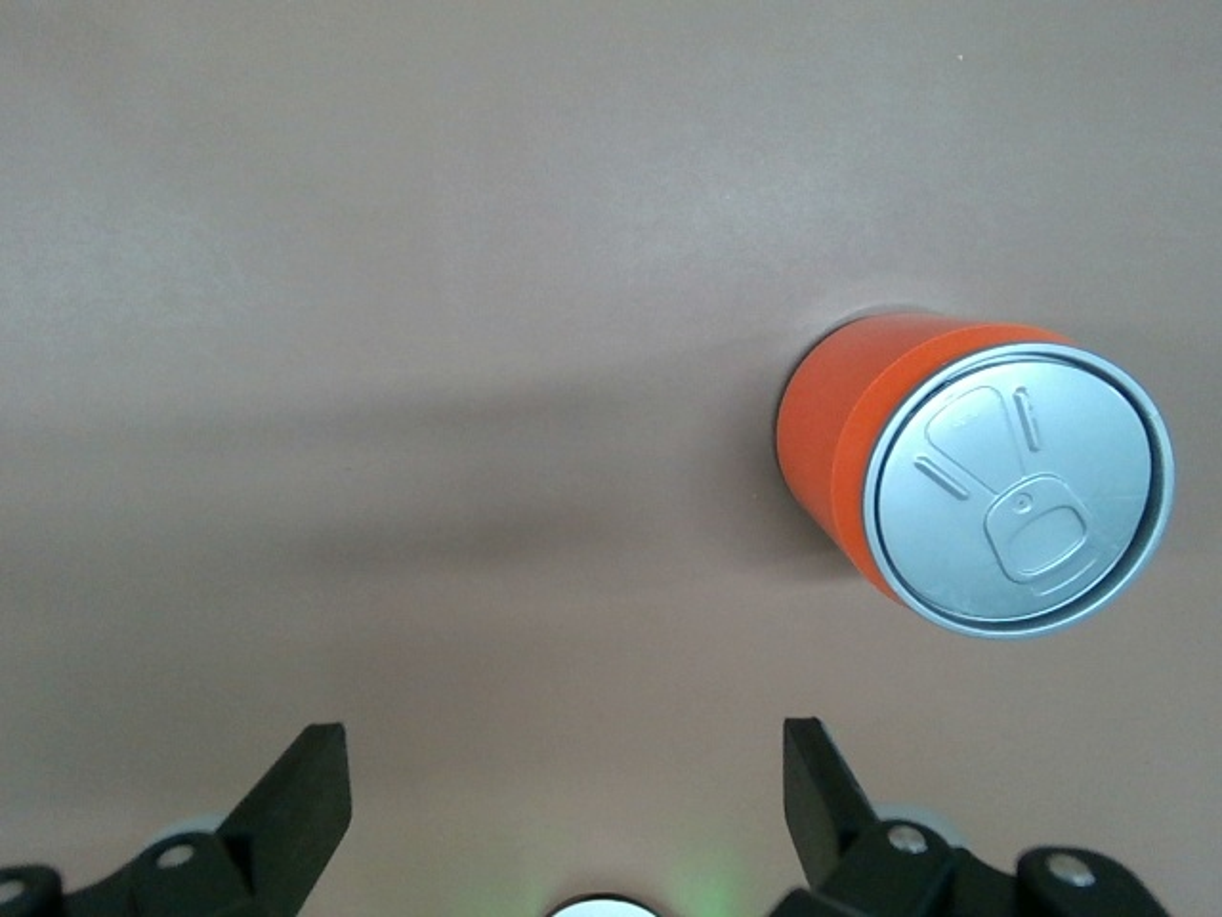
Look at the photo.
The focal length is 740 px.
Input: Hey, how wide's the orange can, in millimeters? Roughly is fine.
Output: 162 mm
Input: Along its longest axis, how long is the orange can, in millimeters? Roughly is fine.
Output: 252 mm
